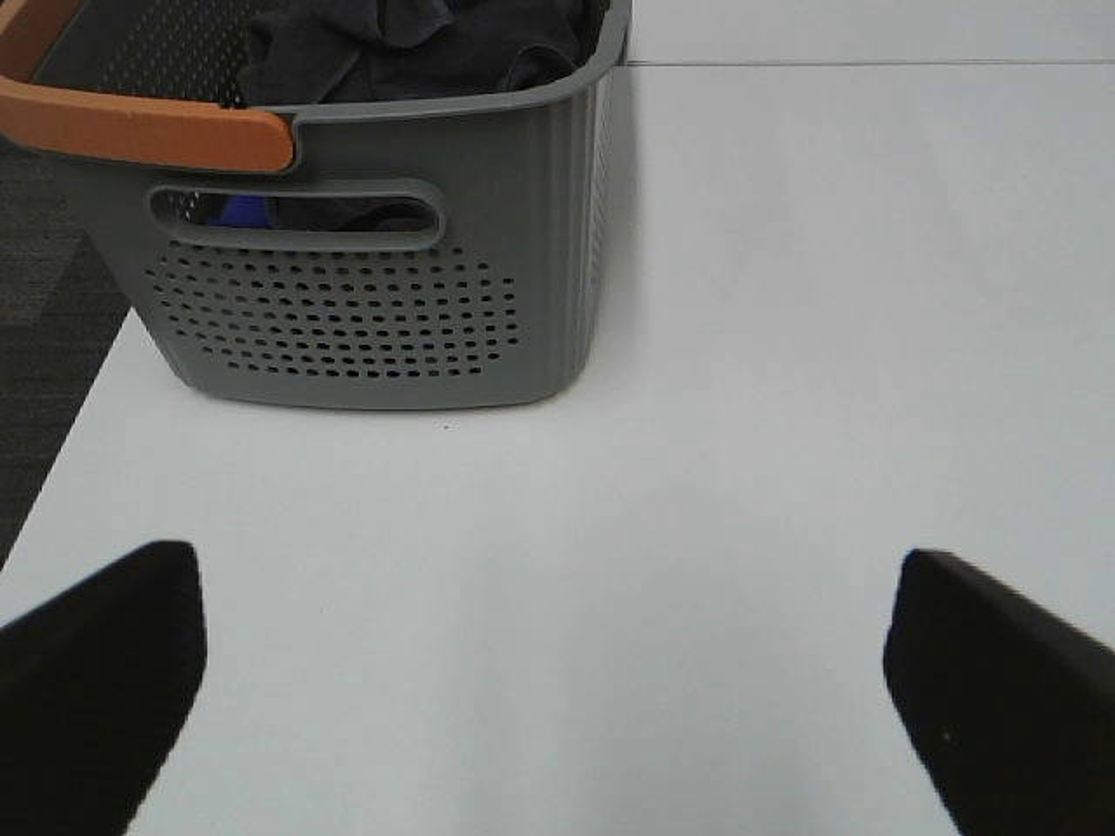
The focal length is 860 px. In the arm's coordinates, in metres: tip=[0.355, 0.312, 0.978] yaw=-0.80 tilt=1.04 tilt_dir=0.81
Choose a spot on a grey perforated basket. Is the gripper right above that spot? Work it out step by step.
Grey perforated basket: at (375, 298)
Spot straight below the gripper: below the image
Offset right in the image ≈ -0.082 m
Offset up in the image ≈ 0.206 m
Image right, in the arm's axes = (cos(yaw), sin(yaw)) = (cos(-0.80), sin(-0.80)) = (0.697, -0.717)
Image up, in the arm's axes = (-sin(yaw), cos(yaw)) = (0.717, 0.697)
Move = offset right × image right + offset up × image up = -0.082 × (0.697, -0.717) + 0.206 × (0.717, 0.697) = (0.091, 0.202) m
Target = tip + move = (0.355, 0.312) + (0.091, 0.202) = (0.446, 0.514) m
Distance to move = √(0.091² + 0.202²) = 0.222 m
Lined up (within 0.02 m)? 0.222 ≥ 0.02, so no
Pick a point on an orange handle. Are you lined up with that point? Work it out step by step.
Orange handle: at (150, 124)
Spot straight below the gripper: below the image
Offset right in the image ≈ -0.139 m
Offset up in the image ≈ 0.201 m
Image right, in the arm's axes = (cos(yaw), sin(yaw)) = (cos(-0.80), sin(-0.80)) = (0.697, -0.717)
Image up, in the arm's axes = (-sin(yaw), cos(yaw)) = (0.717, 0.697)
Move = offset right × image right + offset up × image up = -0.139 × (0.697, -0.717) + 0.201 × (0.717, 0.697) = (0.047, 0.240) m
Target = tip + move = (0.355, 0.312) + (0.047, 0.240) = (0.402, 0.552) m
Distance to move = √(0.047² + 0.240²) = 0.245 m
Lined up (within 0.02 m)? 0.245 ≥ 0.02, so no
